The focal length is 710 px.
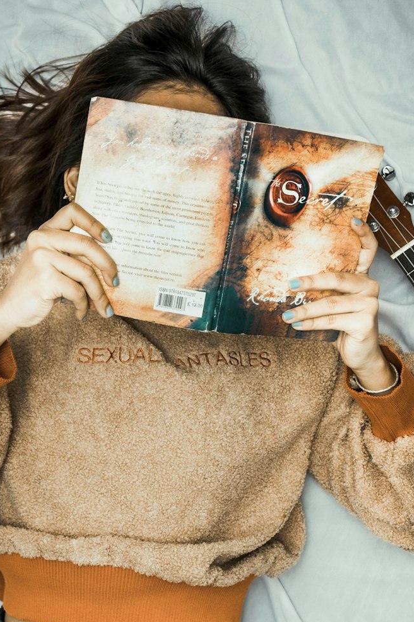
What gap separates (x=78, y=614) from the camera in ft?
3.02

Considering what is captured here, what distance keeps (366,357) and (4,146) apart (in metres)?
0.64

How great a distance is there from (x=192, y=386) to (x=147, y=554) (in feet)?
0.76

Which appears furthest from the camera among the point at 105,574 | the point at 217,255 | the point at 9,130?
the point at 9,130

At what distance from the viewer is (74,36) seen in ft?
4.17

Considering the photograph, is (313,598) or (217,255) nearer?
(217,255)

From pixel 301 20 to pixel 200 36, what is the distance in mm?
186

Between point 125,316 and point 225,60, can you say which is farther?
point 225,60

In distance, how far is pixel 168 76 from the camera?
101 cm

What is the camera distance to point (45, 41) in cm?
127

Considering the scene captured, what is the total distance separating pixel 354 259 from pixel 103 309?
11.2 inches

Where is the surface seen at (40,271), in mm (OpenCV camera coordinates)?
(-182, -42, 780)

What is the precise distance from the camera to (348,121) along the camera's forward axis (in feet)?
4.04

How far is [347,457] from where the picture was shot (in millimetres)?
1016

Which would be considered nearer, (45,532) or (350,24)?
(45,532)

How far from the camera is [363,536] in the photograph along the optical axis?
45.2 inches

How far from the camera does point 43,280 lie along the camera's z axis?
0.78 m

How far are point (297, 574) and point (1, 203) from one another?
0.76 m

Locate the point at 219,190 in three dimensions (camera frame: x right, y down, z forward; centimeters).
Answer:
(1, -13, 78)

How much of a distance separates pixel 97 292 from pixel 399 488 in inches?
19.6

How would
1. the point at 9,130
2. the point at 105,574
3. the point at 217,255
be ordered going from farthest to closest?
the point at 9,130
the point at 105,574
the point at 217,255

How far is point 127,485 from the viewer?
0.93m

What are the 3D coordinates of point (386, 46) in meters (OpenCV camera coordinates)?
(0.30, -0.43, 1.24)
